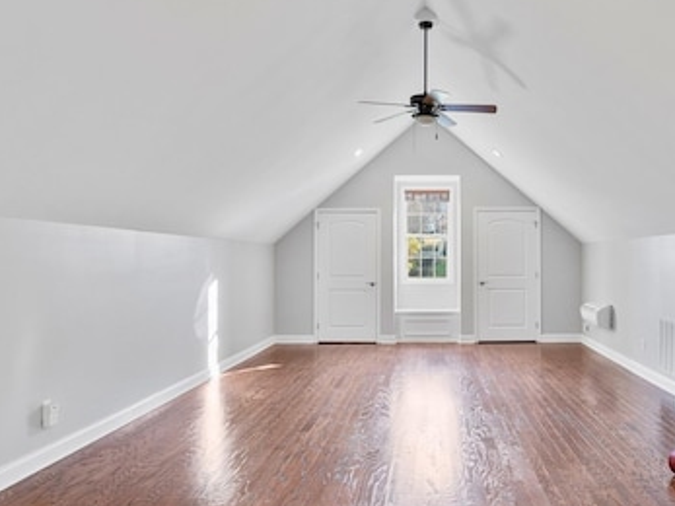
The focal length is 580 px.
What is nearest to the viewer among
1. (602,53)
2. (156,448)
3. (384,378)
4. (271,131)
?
(602,53)

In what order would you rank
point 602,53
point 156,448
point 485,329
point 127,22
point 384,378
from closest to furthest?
point 127,22 → point 602,53 → point 156,448 → point 384,378 → point 485,329

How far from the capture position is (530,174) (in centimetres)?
691

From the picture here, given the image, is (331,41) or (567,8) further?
(331,41)

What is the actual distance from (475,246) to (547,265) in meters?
1.13

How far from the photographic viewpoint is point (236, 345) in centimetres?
736

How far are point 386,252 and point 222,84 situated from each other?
531cm

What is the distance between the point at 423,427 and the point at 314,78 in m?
2.77

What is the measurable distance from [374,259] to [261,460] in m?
5.28

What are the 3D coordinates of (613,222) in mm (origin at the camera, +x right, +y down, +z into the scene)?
(3087, -335, 6090)

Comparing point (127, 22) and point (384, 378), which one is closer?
point (127, 22)

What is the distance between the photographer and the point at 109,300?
450 cm

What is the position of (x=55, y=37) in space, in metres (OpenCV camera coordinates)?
(-1.07, -0.83, 2.47)

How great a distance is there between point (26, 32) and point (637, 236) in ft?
18.9

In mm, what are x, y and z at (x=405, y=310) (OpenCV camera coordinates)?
(1066, 871, 8693)

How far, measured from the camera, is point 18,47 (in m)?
2.39

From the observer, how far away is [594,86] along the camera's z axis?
363cm

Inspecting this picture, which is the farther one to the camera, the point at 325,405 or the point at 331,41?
the point at 325,405

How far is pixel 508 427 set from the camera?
4185 millimetres

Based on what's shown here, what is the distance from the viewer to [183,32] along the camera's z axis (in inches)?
119

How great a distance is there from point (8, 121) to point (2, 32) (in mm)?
517

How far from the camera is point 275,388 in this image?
5844 millimetres

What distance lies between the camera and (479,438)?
3938mm
